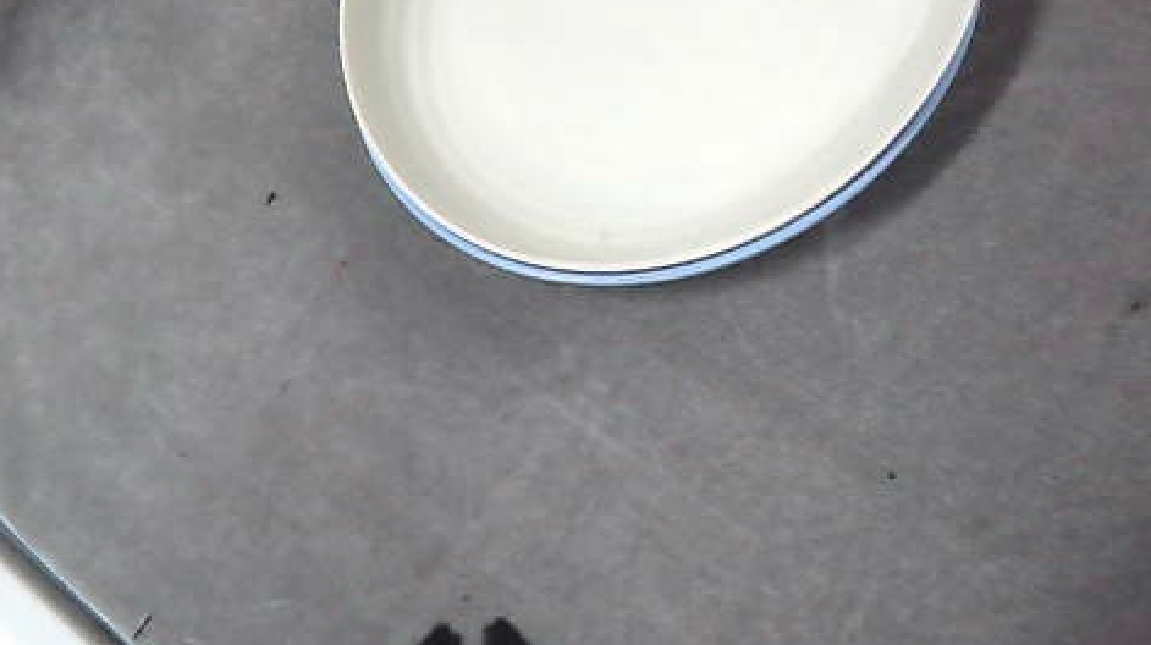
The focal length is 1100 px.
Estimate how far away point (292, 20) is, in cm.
42.6
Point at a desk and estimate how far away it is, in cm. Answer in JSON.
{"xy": [841, 597], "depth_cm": 30.0}
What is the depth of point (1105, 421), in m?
0.291
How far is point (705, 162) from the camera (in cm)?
34.3
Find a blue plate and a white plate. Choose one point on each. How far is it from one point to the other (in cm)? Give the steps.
Blue plate: pixel (643, 267), depth ≈ 31.9 cm
White plate: pixel (663, 28), depth ≈ 36.4 cm
Difference across the image ≈ 8.5 cm
Depth difference = 36.4 - 31.9 = 4.5 cm
Straight-line distance = √(difference across the image² + depth difference²) = √(8.5² + 4.5²) = 9.6 cm
